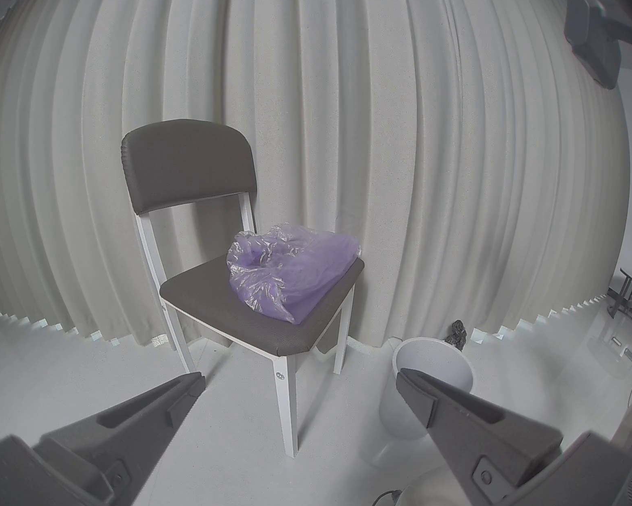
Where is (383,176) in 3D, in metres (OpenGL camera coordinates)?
(0.213, 0.239, -0.633)

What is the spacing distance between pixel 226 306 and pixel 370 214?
0.542m

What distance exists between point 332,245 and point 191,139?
0.437 m

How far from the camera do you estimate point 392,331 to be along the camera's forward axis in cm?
85.7

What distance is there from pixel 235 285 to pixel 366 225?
51.3 cm

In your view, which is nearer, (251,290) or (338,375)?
(251,290)

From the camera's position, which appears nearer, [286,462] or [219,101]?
[286,462]

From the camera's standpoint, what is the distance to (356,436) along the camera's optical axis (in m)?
0.468

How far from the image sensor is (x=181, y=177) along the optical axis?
42.2cm

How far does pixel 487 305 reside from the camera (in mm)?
842

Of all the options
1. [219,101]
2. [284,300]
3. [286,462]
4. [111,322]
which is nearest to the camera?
[284,300]

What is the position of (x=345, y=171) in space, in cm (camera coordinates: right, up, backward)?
(8.4, 22.8, -57.1)

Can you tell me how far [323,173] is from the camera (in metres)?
0.619

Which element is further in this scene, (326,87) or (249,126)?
(249,126)

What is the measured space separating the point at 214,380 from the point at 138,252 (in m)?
0.556

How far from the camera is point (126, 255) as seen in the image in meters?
0.609

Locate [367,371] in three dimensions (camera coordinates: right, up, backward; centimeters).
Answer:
(20.2, -43.6, -70.6)

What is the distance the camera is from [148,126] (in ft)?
1.082

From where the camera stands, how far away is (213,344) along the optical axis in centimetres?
78.3

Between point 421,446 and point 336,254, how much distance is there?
603 mm

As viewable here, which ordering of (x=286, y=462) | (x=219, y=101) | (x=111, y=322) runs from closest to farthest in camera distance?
(x=286, y=462), (x=219, y=101), (x=111, y=322)

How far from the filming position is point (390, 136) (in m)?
0.581

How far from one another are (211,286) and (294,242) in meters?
0.218
